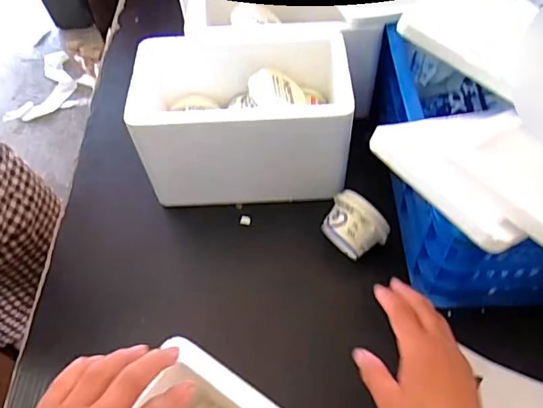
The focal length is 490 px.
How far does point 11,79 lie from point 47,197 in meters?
1.48

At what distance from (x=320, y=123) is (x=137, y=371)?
38.8cm

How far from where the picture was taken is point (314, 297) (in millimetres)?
667

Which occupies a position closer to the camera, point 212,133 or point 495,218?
point 495,218

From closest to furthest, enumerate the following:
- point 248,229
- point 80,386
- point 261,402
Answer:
point 80,386, point 261,402, point 248,229

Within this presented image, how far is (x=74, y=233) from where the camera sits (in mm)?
717

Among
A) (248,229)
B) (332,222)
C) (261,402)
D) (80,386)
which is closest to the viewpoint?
(80,386)

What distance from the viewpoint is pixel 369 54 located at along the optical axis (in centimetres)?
71.5

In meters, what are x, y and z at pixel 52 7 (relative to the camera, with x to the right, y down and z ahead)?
(-0.976, -0.878, 2.224)

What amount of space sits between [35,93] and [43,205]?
4.528 ft

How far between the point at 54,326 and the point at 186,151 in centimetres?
28.6

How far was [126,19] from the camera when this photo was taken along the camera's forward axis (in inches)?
40.05

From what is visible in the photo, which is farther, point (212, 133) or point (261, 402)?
point (212, 133)

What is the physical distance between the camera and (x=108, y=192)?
75.7 cm

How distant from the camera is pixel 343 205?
2.121 feet

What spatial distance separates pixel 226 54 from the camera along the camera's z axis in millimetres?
731

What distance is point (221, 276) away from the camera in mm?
689

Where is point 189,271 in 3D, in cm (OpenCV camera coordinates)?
(-11.4, 9.4, 68.7)

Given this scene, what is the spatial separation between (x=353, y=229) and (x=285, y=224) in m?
0.12

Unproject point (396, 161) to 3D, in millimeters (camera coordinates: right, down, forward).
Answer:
(119, -41, 469)

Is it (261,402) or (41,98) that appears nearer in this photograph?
(261,402)

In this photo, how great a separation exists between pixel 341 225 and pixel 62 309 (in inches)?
15.17

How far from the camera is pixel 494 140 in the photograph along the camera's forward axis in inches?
19.77
